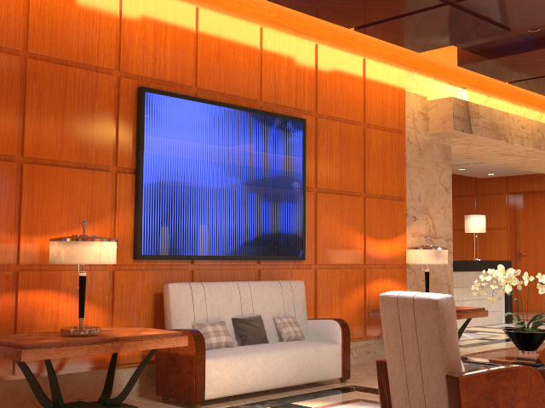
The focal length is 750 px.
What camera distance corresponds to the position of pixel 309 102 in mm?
7872

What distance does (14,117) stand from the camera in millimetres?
5660

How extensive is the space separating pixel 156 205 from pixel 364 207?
285cm

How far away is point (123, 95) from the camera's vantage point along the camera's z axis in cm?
631

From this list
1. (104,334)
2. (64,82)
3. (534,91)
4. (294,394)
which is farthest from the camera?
(534,91)

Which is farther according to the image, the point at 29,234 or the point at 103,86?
the point at 103,86

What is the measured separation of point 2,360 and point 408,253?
4.34m

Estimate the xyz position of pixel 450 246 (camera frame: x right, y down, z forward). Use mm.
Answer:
(2288, 554, 9639)

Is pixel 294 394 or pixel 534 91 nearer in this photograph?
pixel 294 394

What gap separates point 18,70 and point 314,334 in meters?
3.53

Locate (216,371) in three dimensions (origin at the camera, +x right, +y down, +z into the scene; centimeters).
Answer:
(-43, 131, 592)

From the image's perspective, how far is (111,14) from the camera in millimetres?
6274

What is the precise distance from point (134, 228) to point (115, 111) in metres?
0.98

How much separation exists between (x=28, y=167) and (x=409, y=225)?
4.84 meters

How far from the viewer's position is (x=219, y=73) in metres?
7.04

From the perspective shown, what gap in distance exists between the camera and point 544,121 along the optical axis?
11.7m

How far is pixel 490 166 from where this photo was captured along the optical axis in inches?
557

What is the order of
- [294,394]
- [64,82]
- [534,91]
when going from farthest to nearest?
[534,91], [294,394], [64,82]

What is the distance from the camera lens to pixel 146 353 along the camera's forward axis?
20.9ft

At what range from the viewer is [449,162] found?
383 inches

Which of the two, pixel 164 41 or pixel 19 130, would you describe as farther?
pixel 164 41

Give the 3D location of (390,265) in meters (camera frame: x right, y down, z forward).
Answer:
(1.37, 0.72, 8.72)

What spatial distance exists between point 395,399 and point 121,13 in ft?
13.0
